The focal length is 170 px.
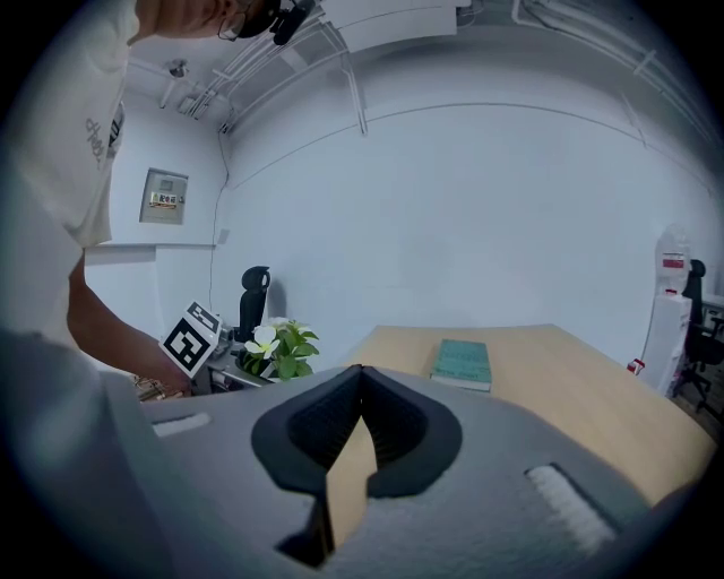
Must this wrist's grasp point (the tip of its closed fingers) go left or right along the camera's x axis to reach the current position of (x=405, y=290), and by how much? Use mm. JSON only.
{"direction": "right", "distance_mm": 238}

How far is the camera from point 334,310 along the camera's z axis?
3.699ft

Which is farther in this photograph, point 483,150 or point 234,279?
point 234,279

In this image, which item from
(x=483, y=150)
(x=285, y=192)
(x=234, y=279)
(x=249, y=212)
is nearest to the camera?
(x=483, y=150)

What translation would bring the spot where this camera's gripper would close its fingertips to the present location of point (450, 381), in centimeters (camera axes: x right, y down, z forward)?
(23.9, 20.3, 28.9)

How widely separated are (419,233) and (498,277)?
1.560 ft

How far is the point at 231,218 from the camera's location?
149.6 cm

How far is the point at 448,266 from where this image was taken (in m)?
0.839

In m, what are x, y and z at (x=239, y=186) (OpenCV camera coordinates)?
(-1.304, -1.047, 1.418)

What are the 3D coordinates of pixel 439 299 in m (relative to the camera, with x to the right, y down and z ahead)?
(0.403, 0.070, 0.872)

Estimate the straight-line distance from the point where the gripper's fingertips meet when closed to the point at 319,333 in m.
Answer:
1.169

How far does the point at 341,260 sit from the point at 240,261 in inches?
45.28

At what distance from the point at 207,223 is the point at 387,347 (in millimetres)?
2103

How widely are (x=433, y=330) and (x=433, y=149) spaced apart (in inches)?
39.36

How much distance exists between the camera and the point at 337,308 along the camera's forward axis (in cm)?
111.5

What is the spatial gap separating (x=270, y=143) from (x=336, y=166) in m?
0.898

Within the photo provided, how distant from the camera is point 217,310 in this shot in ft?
4.997

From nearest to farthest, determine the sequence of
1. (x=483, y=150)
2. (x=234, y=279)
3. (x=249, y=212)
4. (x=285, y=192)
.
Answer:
1. (x=483, y=150)
2. (x=285, y=192)
3. (x=249, y=212)
4. (x=234, y=279)

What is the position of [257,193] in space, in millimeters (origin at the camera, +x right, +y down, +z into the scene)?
(-971, -840, 1313)

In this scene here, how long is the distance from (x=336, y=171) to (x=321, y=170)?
12.7 centimetres

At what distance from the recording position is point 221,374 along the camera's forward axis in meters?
0.167

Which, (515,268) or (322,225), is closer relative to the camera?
(515,268)

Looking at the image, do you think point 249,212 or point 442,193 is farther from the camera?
point 249,212

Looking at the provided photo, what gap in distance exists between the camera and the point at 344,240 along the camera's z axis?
41.13 inches

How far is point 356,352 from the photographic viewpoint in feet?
2.150

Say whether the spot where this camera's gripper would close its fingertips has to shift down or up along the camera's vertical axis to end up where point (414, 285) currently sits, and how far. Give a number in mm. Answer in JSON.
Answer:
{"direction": "up", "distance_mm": 55}

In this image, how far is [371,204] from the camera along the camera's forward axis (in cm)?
95.6
